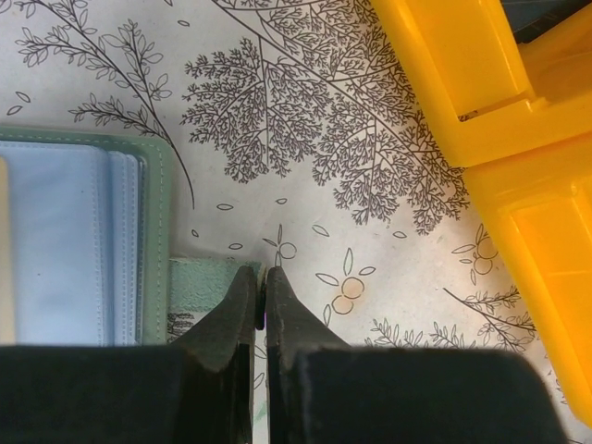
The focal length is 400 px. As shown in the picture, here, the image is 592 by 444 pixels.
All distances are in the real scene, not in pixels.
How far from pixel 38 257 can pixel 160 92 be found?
0.226 ft

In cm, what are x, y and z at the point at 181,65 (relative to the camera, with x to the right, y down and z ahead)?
(-4.0, -5.4, 13.6)

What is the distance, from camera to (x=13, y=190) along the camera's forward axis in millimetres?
119

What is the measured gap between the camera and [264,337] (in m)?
0.090

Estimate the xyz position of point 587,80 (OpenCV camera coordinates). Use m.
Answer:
(0.077, -0.038, 0.112)

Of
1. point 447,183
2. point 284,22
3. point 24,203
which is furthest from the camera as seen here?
point 447,183

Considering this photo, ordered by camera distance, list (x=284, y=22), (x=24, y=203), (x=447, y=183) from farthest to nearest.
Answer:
1. (x=447, y=183)
2. (x=284, y=22)
3. (x=24, y=203)

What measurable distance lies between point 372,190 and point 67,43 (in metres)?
0.119

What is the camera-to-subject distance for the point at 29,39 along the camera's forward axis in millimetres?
123

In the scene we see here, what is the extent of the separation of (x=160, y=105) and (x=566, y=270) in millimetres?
145

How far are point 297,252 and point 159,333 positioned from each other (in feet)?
0.196

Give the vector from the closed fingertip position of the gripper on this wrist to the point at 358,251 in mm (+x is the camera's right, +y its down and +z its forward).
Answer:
(38, -8, 13)

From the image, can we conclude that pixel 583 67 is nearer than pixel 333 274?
Yes

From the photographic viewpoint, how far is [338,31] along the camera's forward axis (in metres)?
0.146

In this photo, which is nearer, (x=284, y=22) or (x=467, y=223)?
(x=284, y=22)

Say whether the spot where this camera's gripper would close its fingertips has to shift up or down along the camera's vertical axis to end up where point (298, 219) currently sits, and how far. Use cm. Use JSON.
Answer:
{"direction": "up", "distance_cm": 2.1}

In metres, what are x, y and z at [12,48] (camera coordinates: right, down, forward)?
(-0.092, -0.057, 0.123)

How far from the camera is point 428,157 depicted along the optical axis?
0.531 feet

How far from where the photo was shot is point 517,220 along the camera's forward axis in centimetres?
13.0

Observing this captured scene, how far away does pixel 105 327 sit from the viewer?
0.134m

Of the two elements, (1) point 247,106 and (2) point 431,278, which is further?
(2) point 431,278

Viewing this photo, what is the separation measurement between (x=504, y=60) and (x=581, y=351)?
0.346ft

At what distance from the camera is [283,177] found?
0.492ft

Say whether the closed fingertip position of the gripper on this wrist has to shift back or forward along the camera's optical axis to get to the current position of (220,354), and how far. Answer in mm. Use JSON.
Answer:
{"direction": "back", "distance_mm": 77}

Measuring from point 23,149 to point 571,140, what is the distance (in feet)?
0.519

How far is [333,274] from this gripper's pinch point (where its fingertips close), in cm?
3.0

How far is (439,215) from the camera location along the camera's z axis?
0.548ft
